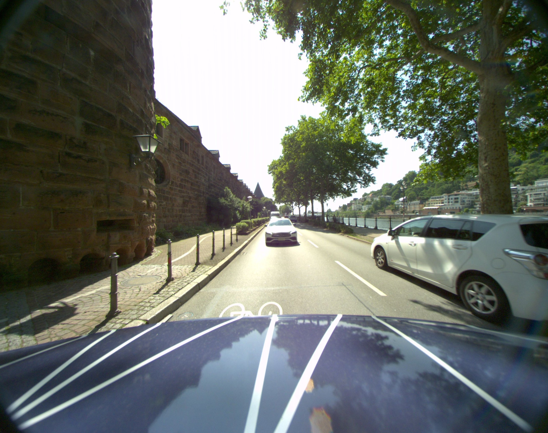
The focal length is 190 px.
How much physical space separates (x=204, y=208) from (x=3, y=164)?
56.8ft

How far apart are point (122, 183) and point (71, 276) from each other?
2.51 metres

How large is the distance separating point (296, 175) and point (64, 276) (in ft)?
97.8

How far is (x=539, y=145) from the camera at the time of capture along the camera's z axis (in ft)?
27.1

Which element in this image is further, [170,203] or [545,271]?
[170,203]

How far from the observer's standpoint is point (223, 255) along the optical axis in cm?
781

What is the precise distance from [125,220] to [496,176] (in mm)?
10951

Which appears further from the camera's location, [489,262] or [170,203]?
[170,203]

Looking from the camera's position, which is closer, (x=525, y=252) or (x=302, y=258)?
(x=525, y=252)

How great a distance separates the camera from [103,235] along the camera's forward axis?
5139mm

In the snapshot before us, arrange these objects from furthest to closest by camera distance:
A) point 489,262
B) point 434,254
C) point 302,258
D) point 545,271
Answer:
point 302,258, point 434,254, point 489,262, point 545,271

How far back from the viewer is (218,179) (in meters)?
25.6

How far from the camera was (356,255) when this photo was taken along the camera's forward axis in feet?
28.7

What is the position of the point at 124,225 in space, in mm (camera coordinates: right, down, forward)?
(-4340, 188, 5557)

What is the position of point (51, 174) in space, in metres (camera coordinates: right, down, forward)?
(-4.61, -0.90, 3.96)

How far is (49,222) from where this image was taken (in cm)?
392

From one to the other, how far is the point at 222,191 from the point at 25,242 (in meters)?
25.1

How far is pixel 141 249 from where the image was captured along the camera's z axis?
6.12 meters

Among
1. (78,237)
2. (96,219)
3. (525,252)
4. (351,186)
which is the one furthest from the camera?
(351,186)

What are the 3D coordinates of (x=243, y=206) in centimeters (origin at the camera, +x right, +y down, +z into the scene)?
(-552, -217, 3387)

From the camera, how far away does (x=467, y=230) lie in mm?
3284

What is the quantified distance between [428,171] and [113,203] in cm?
1470

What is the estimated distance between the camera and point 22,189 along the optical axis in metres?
3.64
